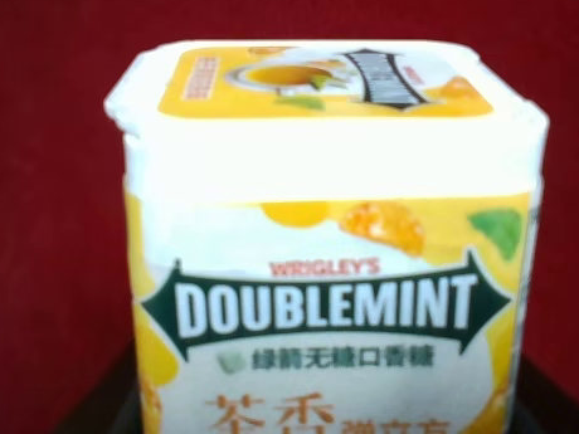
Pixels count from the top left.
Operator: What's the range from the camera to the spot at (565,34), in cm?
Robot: 25 cm.
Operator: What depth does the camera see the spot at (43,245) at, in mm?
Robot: Estimated at 273 mm.
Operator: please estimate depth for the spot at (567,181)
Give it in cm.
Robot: About 25 cm.
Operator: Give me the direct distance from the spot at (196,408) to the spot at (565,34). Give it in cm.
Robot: Around 21 cm, point to point.
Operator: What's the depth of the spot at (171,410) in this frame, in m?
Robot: The camera is 0.08 m from the spot at (171,410).
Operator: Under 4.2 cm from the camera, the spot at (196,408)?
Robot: no
